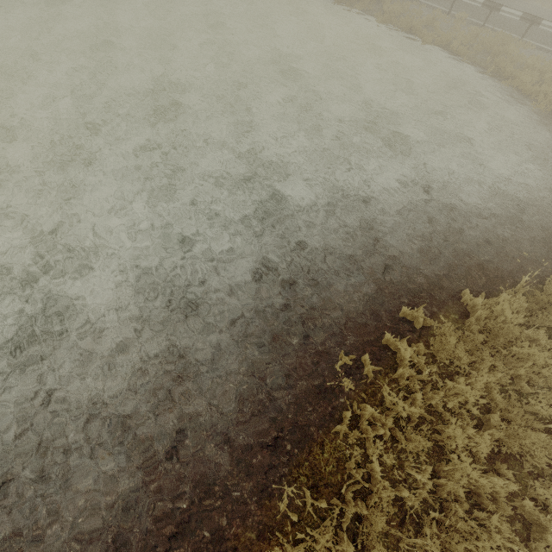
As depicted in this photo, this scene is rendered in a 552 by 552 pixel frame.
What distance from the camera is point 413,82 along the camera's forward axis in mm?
11469

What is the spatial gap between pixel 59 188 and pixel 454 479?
9669mm

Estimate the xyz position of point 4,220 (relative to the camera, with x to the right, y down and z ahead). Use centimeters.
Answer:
(-602, -124, 613)

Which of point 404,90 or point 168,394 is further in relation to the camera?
point 404,90

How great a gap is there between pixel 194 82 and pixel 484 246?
10.8 m

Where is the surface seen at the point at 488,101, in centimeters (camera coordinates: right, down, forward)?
(838, -688, 1088)

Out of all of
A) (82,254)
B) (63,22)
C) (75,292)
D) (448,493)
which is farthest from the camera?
(63,22)

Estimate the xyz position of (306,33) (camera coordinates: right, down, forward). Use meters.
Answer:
(1.51, -11.99, 13.63)

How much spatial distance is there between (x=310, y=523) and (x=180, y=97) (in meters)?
11.6

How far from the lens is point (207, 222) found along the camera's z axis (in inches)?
252

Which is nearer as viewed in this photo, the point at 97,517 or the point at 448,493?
the point at 97,517

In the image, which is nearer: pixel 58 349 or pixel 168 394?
pixel 168 394

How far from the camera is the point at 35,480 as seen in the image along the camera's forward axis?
371 cm

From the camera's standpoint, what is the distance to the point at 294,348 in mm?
4902

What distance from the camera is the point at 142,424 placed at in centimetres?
413

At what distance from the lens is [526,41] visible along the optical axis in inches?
535

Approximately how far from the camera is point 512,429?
13.3 feet

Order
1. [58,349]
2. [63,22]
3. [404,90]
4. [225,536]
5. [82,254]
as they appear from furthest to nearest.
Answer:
[63,22]
[404,90]
[82,254]
[58,349]
[225,536]

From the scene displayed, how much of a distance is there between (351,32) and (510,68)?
24.7 ft

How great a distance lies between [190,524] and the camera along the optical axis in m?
3.56

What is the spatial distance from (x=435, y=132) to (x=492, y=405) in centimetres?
881

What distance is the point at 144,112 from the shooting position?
8.81 m

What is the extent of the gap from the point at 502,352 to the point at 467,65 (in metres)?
13.9
